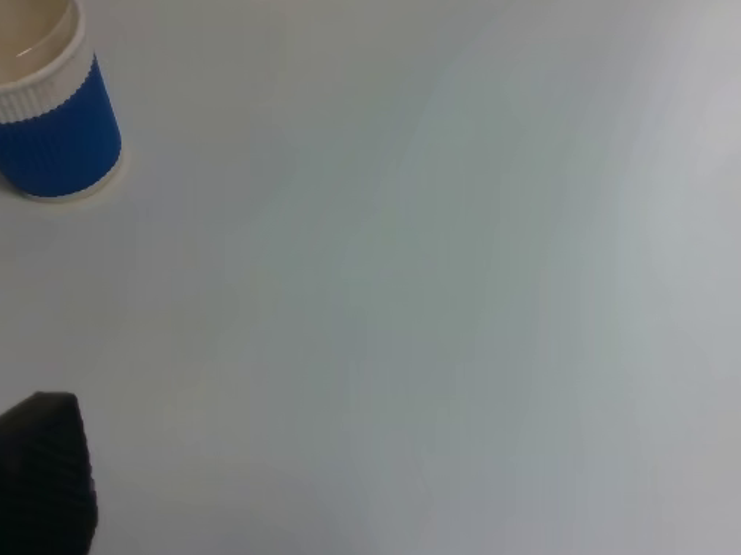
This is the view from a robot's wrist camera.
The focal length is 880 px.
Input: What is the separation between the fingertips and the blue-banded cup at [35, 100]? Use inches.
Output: 12.9in
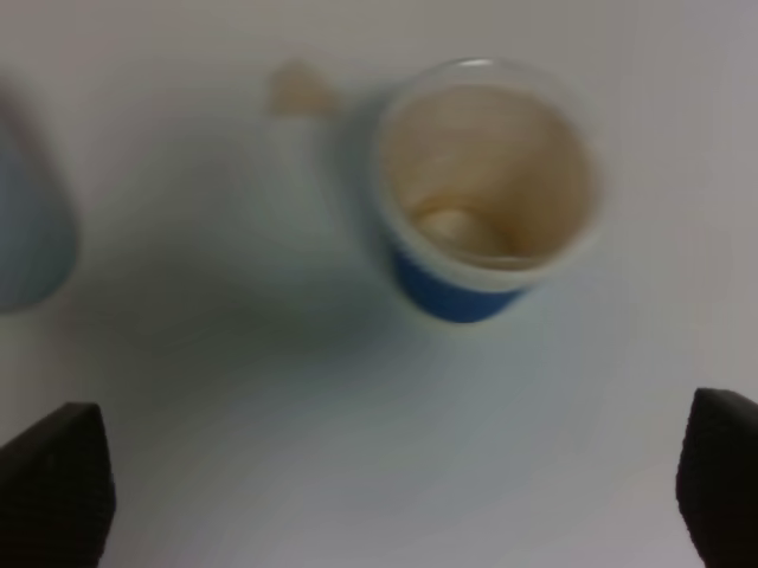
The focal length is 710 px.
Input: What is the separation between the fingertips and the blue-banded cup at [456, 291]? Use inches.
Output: 5.4in
